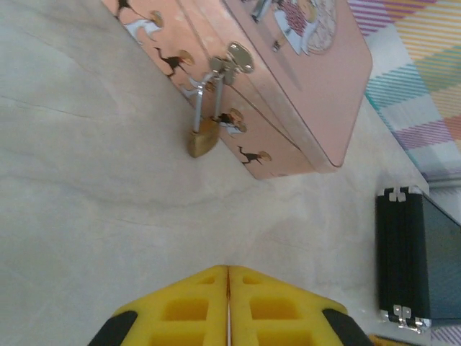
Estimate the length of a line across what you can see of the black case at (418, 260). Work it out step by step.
Physical size: about 20.5 cm
Opposite edges: (418, 187), (418, 331)
Size in pixels = 331 - 187 = 144 px
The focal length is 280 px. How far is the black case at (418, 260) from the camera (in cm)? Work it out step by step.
Distance from the camera = focal length * physical size / size in pixels = 280 * 20.5 / 144 = 39.9 cm
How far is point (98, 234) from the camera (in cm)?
18.1
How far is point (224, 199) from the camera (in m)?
0.26
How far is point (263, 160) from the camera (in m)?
0.26
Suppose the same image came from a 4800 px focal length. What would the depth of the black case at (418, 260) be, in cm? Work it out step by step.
Distance from the camera = focal length * physical size / size in pixels = 4800 * 20.5 / 144 = 683.3 cm
